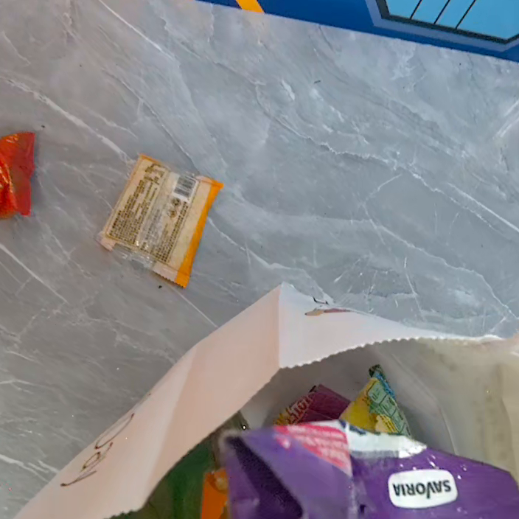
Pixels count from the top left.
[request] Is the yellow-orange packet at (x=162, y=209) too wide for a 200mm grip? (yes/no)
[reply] no
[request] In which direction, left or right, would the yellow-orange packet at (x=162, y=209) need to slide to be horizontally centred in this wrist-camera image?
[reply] right
